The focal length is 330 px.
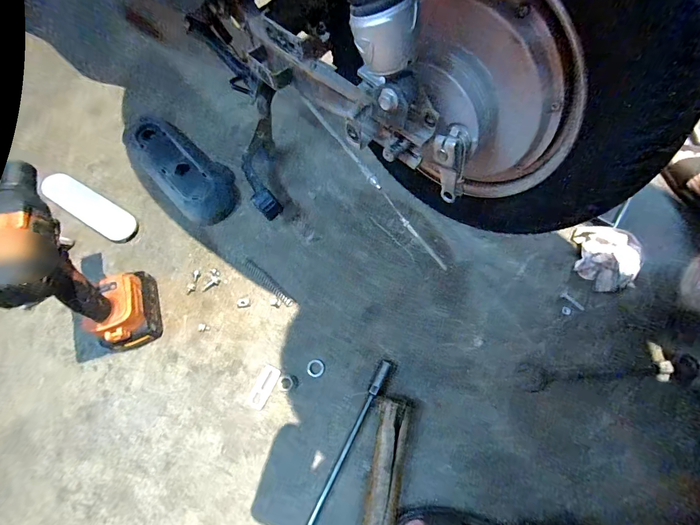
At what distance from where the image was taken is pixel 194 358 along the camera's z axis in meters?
0.52

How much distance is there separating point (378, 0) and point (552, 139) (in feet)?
0.72

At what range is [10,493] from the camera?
463 mm

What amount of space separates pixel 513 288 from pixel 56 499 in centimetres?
73.2

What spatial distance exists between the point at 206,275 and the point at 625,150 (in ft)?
1.88

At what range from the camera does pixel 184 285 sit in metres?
0.56

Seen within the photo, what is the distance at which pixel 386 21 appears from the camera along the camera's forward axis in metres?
0.24

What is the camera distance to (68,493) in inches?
17.95

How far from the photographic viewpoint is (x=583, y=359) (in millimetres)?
505

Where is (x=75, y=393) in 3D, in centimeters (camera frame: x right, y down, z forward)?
(-41.4, 19.7, 50.5)

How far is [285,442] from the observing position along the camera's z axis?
46.8 centimetres

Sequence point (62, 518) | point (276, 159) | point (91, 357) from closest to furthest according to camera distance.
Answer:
point (62, 518) < point (91, 357) < point (276, 159)

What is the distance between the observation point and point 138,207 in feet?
2.05

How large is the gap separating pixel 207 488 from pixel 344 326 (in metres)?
0.29

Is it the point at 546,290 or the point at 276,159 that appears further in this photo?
the point at 276,159

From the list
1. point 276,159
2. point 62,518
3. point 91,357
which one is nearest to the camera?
point 62,518

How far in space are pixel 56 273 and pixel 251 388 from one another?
28.1 cm

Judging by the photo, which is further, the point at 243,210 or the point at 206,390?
the point at 243,210

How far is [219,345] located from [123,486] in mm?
212

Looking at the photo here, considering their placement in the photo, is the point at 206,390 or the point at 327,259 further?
the point at 327,259

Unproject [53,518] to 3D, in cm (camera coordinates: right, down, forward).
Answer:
(-39.3, 33.9, 44.2)

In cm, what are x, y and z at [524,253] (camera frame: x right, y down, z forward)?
(30.0, -1.5, 57.5)

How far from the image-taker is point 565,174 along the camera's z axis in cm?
33.5
